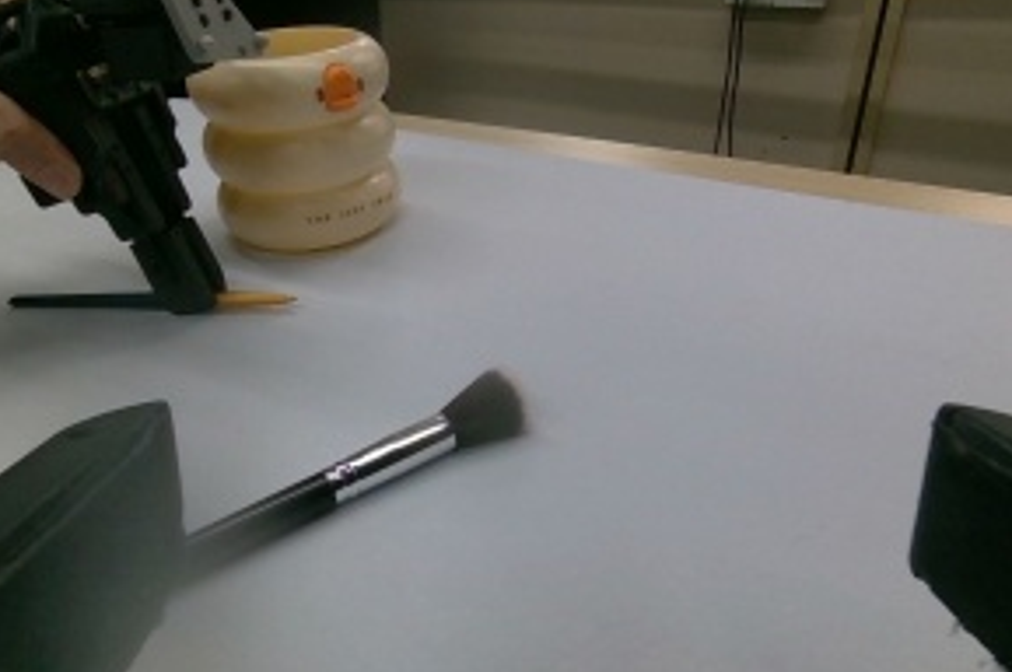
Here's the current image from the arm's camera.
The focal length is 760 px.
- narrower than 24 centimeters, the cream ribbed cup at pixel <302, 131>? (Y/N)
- Y
